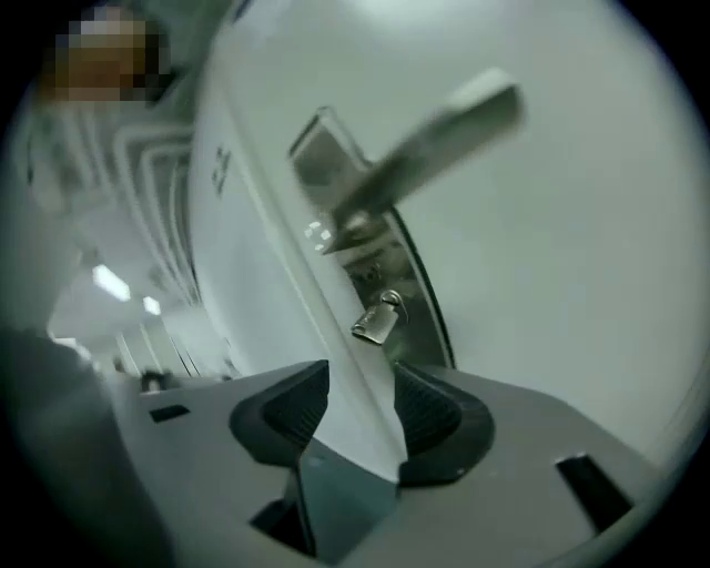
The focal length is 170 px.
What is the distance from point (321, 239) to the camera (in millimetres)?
194

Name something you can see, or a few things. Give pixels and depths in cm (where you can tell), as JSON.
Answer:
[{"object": "small silver key", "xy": [377, 317], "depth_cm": 14.9}, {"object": "lever handle", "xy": [427, 150], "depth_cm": 11.3}, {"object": "white door", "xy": [555, 311]}]

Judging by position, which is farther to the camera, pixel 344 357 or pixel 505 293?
pixel 344 357

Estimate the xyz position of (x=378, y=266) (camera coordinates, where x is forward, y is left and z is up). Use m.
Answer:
(0.164, -0.021, 0.015)

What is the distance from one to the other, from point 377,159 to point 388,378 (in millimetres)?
254

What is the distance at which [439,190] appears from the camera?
121mm

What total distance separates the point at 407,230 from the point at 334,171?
99 mm

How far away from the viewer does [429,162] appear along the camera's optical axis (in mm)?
116

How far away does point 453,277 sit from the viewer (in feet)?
0.45

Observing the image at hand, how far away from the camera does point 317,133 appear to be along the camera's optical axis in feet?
0.49

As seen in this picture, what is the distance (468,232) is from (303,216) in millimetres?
184

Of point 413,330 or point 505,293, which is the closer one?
point 505,293

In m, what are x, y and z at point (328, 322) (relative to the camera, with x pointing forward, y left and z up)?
(0.278, 0.048, -0.069)

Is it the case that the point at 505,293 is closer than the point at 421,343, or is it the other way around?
the point at 505,293

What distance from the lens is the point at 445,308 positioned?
0.15m

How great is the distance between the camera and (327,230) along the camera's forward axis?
0.18 m

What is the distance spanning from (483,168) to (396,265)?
0.11m

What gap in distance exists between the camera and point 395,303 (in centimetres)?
16.2
